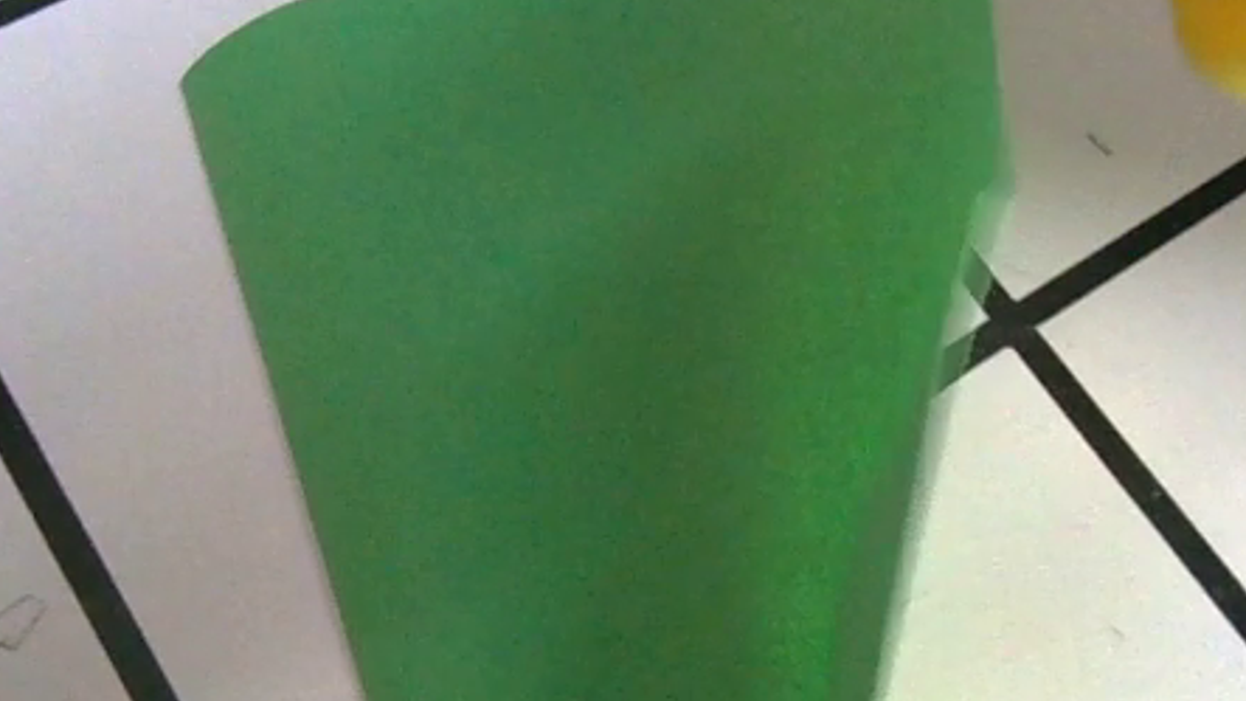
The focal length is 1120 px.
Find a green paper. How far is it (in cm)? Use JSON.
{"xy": [600, 209], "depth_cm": 13.0}
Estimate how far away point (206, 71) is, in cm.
13.3
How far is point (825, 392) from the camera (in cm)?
12.5
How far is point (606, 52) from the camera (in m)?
0.136
